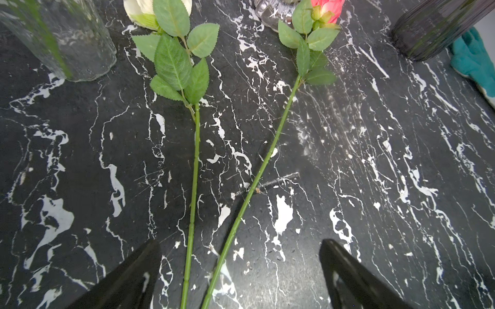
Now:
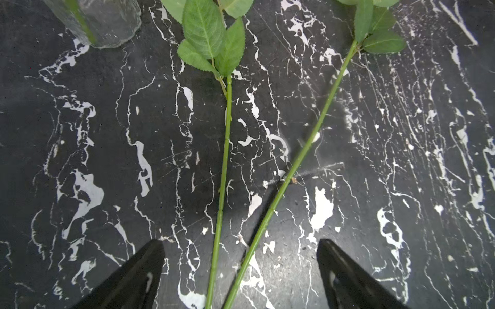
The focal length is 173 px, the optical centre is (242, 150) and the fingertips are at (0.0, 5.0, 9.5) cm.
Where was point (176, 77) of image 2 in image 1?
[149, 106]
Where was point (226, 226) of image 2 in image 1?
[198, 238]
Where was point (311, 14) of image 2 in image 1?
[264, 54]
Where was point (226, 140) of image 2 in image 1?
[196, 159]
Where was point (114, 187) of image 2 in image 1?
[85, 210]
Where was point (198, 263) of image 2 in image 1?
[171, 277]
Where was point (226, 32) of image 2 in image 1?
[193, 69]
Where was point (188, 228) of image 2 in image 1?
[161, 243]
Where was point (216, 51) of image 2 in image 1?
[185, 83]
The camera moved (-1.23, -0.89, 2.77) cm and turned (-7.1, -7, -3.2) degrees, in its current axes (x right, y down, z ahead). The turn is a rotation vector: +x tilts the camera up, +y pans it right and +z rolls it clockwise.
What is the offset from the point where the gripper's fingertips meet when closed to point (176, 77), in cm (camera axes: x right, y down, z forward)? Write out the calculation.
Match in image 1: (149, 106)
Lens distortion: small
Without the rotation = (149, 106) rotated by (7.1, 7, 3.2) degrees = (175, 81)
Parallax in y = 81 - 77 = 4 px, too small to triangulate
Estimated depth ~ 19.2 cm
Right of the camera ~ -7.3 cm
Down from the camera ~ -7.6 cm
Offset = (right, down, depth) - fingertips = (-7.3, -7.6, 19.2) - (0.0, 5.0, 9.5) = (-7.3, -12.6, 9.7) cm
Would closing now pinch that exact spot? no
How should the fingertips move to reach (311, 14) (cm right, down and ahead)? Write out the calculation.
Match in image 1: (264, 54)
Lens distortion: small
Without the rotation = (264, 54) rotated by (7.1, 7, 3.2) degrees = (295, 23)
Parallax in x = 295 - 311 = -16 px
Pixels from centre = 295 - 242 = 53 px
Depth = (focal length * move right - pixels from centre * move ahead) / parallax = (173 * (-1.23) - 53 * 2.77) / (-16) = (-212.79 - 146.81) / (-16) = -359.6 / (-16) = 22.5 cm
Right of the camera ~ 9.0 cm
Down from the camera ~ -16.7 cm
Offset = (right, down, depth) - fingertips = (9.0, -16.7, 22.5) - (0.0, 5.0, 9.5) = (9.0, -21.7, 13.0) cm
Would closing now pinch that exact spot? no
